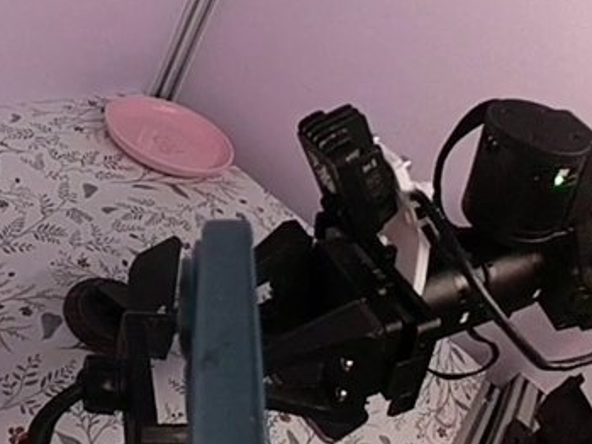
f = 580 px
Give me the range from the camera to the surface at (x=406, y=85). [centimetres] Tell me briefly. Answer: The surface at (x=406, y=85) sits about 77.0 centimeters away.
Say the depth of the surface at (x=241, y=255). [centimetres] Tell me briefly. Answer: I'd say 8.9 centimeters.
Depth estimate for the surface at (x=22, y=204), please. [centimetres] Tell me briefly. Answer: Approximately 57.4 centimeters.
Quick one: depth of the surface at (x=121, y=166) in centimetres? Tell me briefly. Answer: It's 72.9 centimeters away.
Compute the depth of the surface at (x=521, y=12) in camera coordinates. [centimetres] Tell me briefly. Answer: About 66.9 centimeters.
